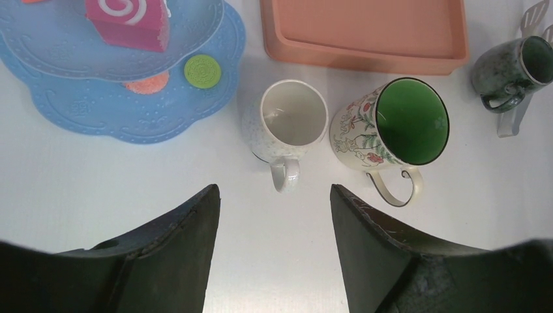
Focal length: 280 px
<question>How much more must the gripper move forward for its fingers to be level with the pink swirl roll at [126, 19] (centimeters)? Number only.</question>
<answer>13.8</answer>
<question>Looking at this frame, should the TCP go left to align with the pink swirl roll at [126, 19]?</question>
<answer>yes</answer>
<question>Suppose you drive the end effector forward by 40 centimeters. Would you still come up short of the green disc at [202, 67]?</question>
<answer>no</answer>
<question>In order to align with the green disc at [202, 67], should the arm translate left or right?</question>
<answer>left</answer>
